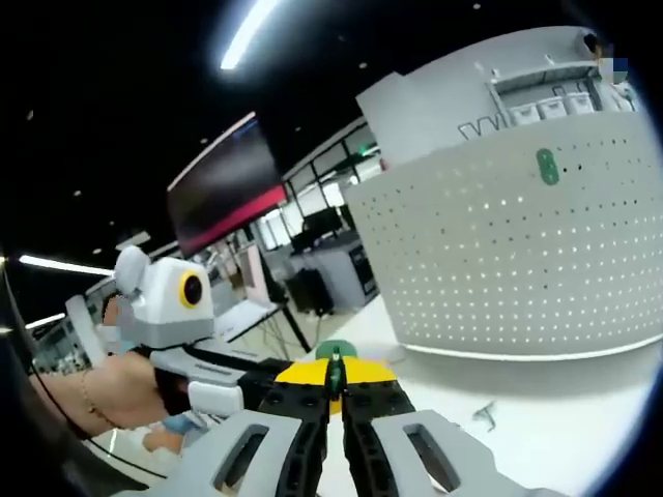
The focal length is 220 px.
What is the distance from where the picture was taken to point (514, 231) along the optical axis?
21.6 centimetres

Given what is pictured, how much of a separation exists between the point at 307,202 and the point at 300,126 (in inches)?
85.87

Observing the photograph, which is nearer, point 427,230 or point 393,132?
point 427,230

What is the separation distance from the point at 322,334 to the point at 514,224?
89.97 inches

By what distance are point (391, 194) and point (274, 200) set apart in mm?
413

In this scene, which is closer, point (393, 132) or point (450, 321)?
point (450, 321)

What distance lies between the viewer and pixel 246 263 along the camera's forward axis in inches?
34.75

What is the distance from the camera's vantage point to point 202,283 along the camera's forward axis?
0.492 ft

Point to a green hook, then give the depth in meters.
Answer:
(335, 372), 0.102 meters

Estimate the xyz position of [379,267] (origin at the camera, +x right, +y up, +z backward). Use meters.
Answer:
(0.085, -0.022, -0.417)

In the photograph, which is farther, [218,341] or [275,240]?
[275,240]

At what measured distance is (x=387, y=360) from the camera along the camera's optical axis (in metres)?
0.438

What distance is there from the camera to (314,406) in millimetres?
62

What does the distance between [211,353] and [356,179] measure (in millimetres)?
4156

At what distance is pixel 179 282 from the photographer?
0.126 meters

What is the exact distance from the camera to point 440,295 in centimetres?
34.1

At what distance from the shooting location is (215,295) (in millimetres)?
3851

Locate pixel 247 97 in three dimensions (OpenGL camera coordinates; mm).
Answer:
(-1023, 1831, -1898)
